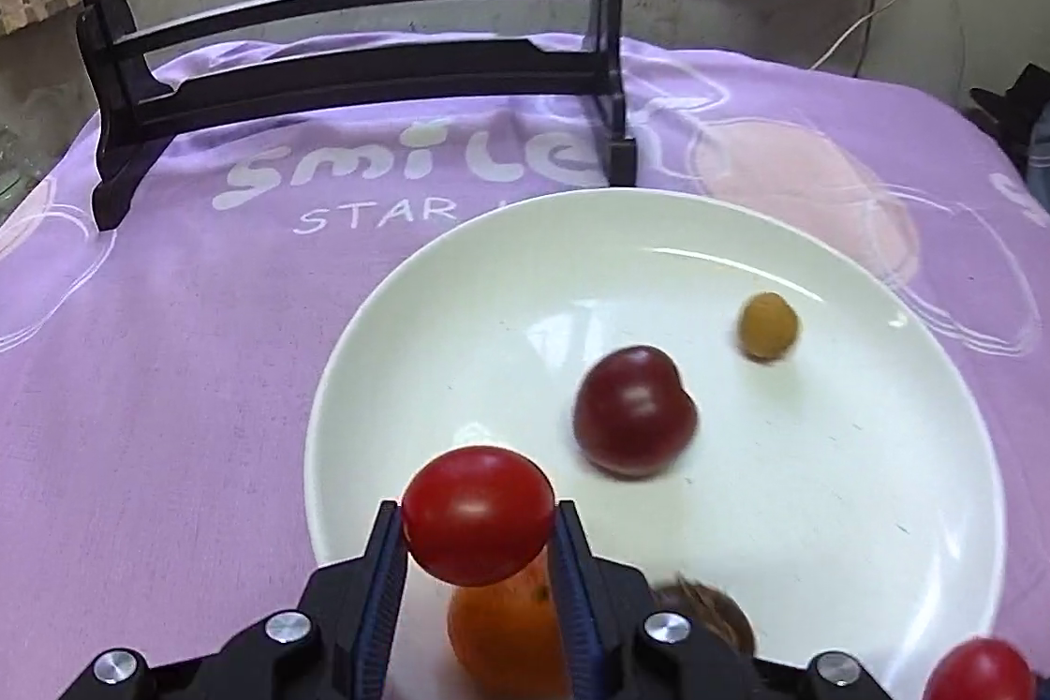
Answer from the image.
Swinging the camera left or right: which one points it more at the black stand @ (142, 110)?

Left.

Which vertical edge of the frame is the closest one to the white plate @ (835, 490), right or left?

Right.

